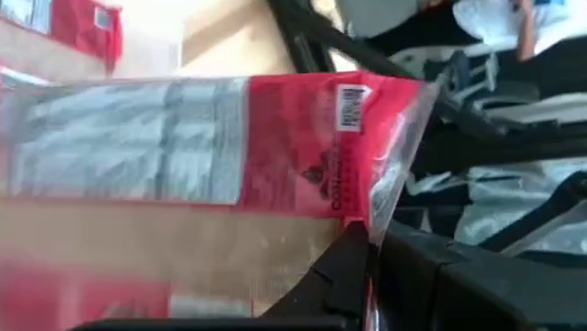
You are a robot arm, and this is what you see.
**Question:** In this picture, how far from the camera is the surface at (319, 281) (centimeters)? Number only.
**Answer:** 7

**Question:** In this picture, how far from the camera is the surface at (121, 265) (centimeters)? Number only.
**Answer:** 17

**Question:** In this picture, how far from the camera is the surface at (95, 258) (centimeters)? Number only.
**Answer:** 18

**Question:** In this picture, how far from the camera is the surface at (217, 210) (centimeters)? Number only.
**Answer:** 16

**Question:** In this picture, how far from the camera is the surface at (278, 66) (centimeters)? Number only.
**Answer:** 49

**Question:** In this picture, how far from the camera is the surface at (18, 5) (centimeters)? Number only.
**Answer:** 25

